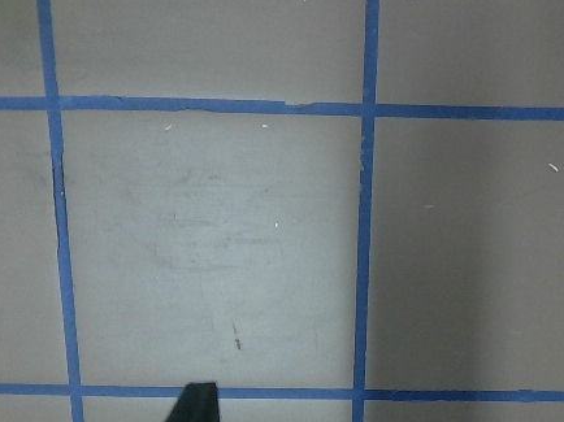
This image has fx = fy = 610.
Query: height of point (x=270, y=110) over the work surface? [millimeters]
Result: 0
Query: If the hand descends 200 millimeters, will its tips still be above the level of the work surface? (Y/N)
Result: Y
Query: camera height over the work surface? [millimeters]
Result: 478
